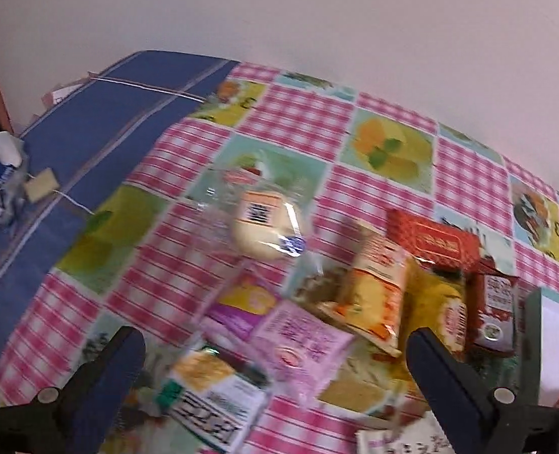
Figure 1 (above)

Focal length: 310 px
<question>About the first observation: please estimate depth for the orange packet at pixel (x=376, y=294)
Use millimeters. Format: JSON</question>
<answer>{"estimate_mm": 210}</answer>
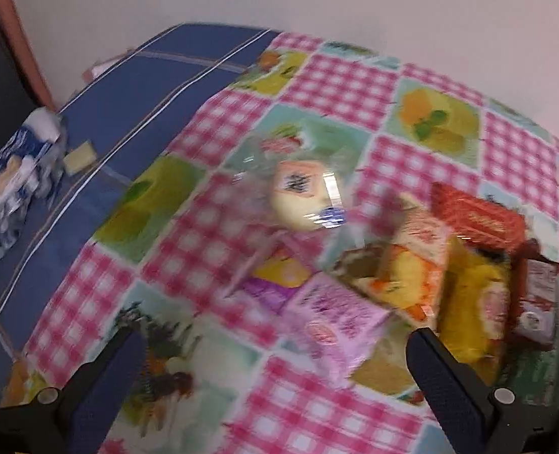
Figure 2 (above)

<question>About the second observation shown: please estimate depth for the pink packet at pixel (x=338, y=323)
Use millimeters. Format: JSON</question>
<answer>{"estimate_mm": 179}</answer>
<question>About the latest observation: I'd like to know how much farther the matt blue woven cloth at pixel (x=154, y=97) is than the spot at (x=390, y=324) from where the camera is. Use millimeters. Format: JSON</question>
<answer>{"estimate_mm": 155}</answer>
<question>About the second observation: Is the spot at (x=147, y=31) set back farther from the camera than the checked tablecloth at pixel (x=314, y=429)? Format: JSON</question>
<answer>{"estimate": true}</answer>
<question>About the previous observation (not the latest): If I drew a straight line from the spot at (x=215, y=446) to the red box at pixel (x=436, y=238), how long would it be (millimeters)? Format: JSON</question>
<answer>{"estimate_mm": 263}</answer>
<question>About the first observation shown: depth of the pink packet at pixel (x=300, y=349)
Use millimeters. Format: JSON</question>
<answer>{"estimate_mm": 183}</answer>
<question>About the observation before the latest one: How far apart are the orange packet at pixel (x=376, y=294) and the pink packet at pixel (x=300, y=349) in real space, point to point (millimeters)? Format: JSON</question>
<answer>{"estimate_mm": 69}</answer>
